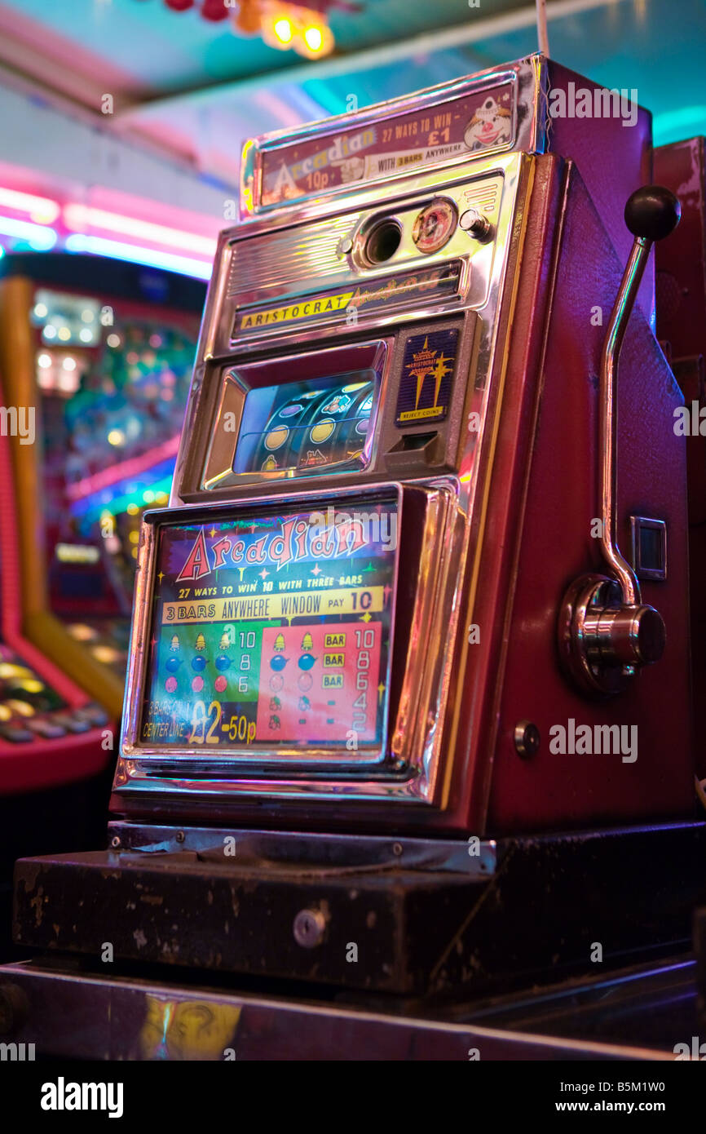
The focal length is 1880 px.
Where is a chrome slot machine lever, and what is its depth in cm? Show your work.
Location: (612, 598)
Edge pixels: (598, 693), (648, 185)
Size in the image = √((648 − 598)² + (693 − 185)²) = 510 px
Actual size ≈ 39.0 cm
Distance = focal length × actual size ÷ size in the image = 1880 × 39.0 ÷ 510 = 143.8 cm
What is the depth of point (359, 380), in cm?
156.7
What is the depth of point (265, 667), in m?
1.46
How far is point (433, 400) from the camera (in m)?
1.46
